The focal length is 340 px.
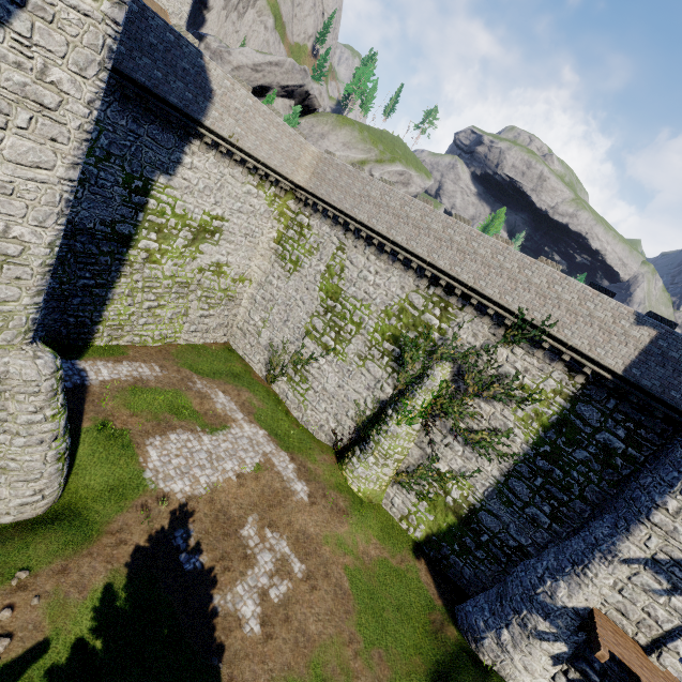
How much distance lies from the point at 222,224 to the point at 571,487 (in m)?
24.2

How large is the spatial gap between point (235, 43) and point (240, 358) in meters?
69.2

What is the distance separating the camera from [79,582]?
34.6 ft

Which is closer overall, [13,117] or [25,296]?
[13,117]

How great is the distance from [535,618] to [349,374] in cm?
1442

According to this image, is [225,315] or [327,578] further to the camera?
[225,315]

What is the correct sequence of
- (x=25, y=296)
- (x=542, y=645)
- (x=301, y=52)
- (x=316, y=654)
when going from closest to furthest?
(x=25, y=296), (x=316, y=654), (x=542, y=645), (x=301, y=52)

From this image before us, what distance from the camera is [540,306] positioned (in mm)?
16467

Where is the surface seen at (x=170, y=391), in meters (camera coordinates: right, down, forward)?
(-9.53, 2.81, 19.21)

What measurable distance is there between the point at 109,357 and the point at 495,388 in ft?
67.9

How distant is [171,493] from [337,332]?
12.9 meters

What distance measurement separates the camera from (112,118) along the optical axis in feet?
49.0

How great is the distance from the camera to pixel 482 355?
1796cm

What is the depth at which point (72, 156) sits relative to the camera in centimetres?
827

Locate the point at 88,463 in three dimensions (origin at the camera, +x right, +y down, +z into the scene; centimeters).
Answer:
(-1014, 489, 1377)

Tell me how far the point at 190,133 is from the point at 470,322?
17.4 meters

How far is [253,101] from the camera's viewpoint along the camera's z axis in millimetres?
18310

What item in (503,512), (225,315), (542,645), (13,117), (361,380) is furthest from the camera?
(225,315)

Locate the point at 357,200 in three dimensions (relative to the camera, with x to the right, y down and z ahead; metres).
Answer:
(1.01, -8.80, 21.47)

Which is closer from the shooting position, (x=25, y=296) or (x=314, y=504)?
(x=25, y=296)

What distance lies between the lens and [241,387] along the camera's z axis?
23.1 meters

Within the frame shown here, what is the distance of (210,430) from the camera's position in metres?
18.6

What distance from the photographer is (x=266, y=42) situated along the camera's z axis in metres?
65.6
